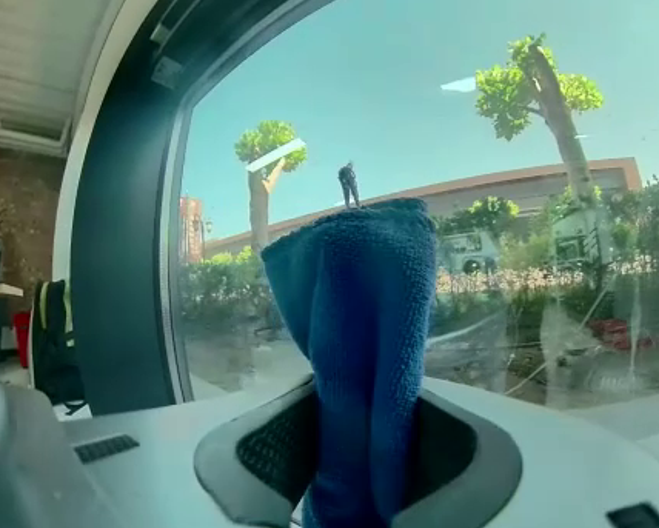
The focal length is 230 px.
[request] Tell me the distance from the viewpoint to the blue cloth at (362, 336). Report lengths in cm.
[reply] 7.2 centimeters
[request] Which is closest to the camera between point (378, 397) and point (204, 257)?
[reply] point (378, 397)
[request] Is point (197, 143) further away from the camera than point (416, 414)? Yes or no?
[reply] yes
